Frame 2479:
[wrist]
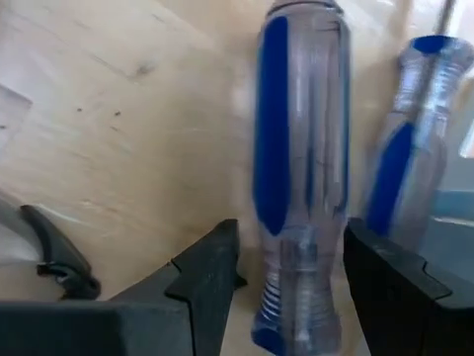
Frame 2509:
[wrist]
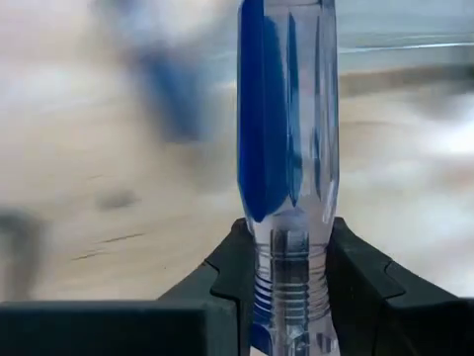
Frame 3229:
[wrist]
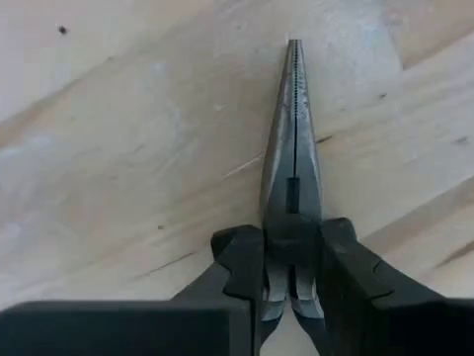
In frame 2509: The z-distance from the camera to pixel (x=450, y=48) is 398 mm.
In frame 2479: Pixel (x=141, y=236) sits 104 mm from the camera.
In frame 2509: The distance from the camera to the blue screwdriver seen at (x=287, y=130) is 88 mm.
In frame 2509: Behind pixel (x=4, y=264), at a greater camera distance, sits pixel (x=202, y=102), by 58 mm.
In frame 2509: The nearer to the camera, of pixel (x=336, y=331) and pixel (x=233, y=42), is pixel (x=336, y=331).
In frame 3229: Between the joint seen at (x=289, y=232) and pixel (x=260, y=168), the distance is 21 mm.
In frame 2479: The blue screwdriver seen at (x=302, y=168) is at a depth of 90 mm.
